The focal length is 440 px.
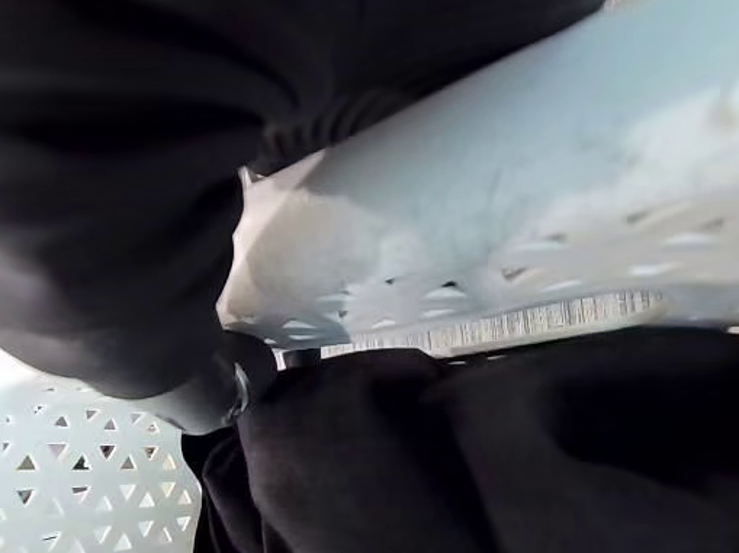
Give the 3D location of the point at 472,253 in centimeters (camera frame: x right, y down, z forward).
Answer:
(1.6, -0.3, 7.1)

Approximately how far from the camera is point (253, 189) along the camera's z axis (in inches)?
3.18

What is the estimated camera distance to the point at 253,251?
8.7 cm

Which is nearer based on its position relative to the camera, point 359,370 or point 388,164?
point 388,164

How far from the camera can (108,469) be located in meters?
0.151

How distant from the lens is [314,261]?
82 millimetres

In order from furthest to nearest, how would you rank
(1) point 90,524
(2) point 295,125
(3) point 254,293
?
(1) point 90,524, (3) point 254,293, (2) point 295,125

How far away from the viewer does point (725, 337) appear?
0.298 ft

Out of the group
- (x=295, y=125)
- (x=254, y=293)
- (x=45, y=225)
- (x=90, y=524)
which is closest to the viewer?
(x=45, y=225)

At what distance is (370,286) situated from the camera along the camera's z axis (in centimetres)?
8.2

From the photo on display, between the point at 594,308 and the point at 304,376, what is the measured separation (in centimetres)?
6.1

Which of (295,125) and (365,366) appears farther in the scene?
(365,366)

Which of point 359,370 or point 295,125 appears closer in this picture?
point 295,125

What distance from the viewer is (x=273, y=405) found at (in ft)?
0.309

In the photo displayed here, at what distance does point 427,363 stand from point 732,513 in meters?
0.060

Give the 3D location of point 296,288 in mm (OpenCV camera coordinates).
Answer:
(-15, 2, 88)

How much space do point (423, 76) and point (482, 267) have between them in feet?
0.099

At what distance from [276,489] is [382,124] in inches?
2.87

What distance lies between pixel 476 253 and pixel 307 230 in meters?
0.030

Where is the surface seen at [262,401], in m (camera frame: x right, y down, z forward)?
(-0.025, 0.029, 0.096)

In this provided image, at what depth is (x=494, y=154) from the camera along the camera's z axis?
0.062 metres

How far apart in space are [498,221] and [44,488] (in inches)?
6.55

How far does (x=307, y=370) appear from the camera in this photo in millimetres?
99
